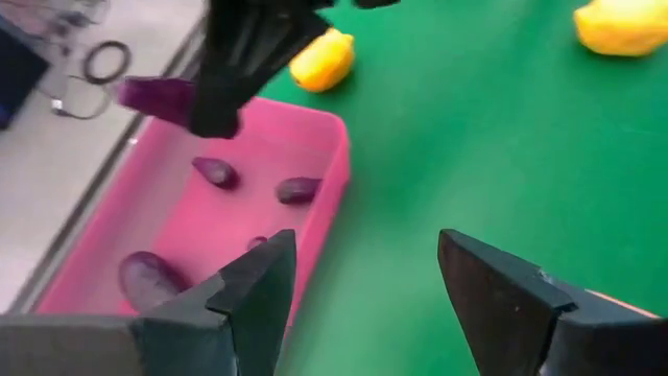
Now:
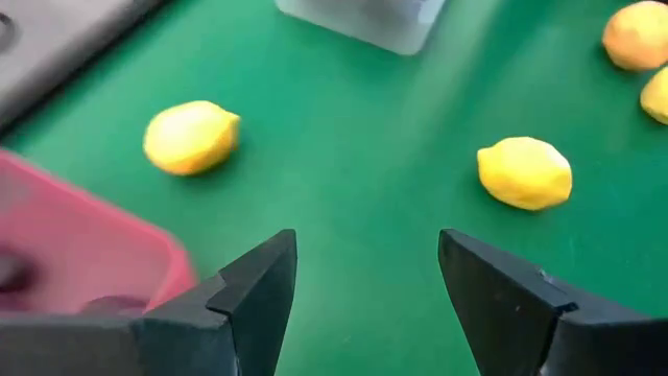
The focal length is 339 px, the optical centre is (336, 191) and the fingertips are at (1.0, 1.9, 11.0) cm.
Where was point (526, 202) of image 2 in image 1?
[630, 46]
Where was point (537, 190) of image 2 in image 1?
[641, 30]
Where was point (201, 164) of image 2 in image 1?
[333, 78]
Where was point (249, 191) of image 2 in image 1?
[372, 95]
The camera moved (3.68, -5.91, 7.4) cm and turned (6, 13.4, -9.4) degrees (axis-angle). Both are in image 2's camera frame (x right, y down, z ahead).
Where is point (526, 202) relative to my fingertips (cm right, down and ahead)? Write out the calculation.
Same point in image 1: (630, 46)
Lens distortion: small
With the camera's turn undone = (630, 46) rotated by (-6, -13.4, 9.4) degrees = (520, 139)
Disparity in y = 139 - 202 = -63 px
Pixels from centre = 139 - 191 = -52 px
Depth = (focal length * move down - pixels from centre * move ahead) / disparity = (339 * (-5.91) - (-52) * 7.4) / (-63) = (-2003.49 - (-384.8)) / (-63) = -1618.69 / (-63) = 25.7 cm
Right of the camera = (x - centre x) * depth / focal length = (526 - 336) * 25.7 / 339 = 14.4 cm
Down from the camera = (y - centre y) * depth / focal length = (202 - 191) * 25.7 / 339 = 0.8 cm
Offset = (right, down, depth) - fingertips = (14.4, 0.8, 25.7) - (1.0, 1.9, 11.0) = (13.4, -1.1, 14.7) cm
Between the fingers? no
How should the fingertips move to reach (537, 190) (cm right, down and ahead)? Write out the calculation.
Same point in image 1: (641, 30)
Lens distortion: small
With the camera's turn undone = (641, 30) rotated by (-6, -13.4, 9.4) degrees = (528, 129)
Disparity in y = 129 - 190 = -61 px
Pixels from centre = 129 - 191 = -62 px
Depth = (focal length * move down - pixels from centre * move ahead) / disparity = (339 * (-5.91) - (-62) * 7.4) / (-61) = (-2003.49 - (-458.8)) / (-61) = -1544.69 / (-61) = 25.3 cm
Right of the camera = (x - centre x) * depth / focal length = (537 - 336) * 25.3 / 339 = 15.0 cm
Down from the camera = (y - centre y) * depth / focal length = (190 - 191) * 25.3 / 339 = -0.1 cm
Offset = (right, down, depth) - fingertips = (15.0, -0.1, 25.3) - (1.0, 1.9, 11.0) = (14.0, -2.0, 14.3) cm
Between the fingers? no
